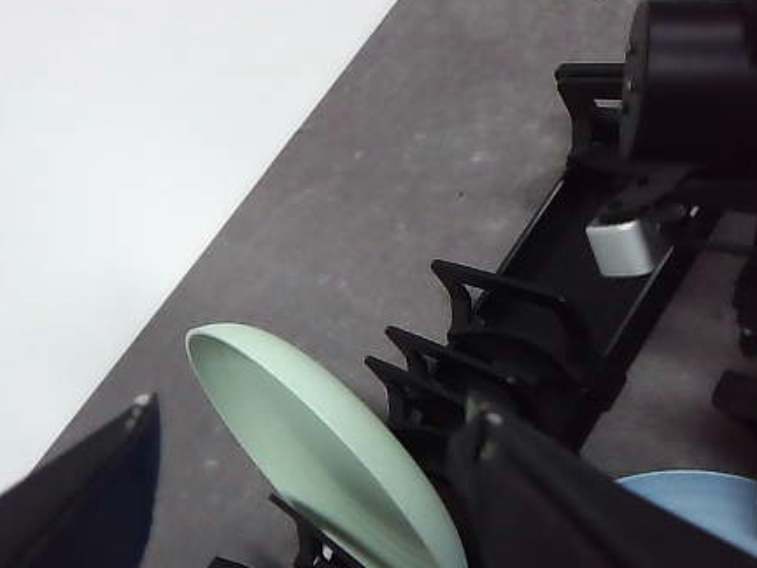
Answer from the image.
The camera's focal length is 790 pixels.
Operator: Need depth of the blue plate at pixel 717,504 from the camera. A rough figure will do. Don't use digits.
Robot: Thirty-eight centimetres.
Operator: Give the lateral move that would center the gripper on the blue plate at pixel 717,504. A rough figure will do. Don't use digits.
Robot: Nineteen centimetres right.
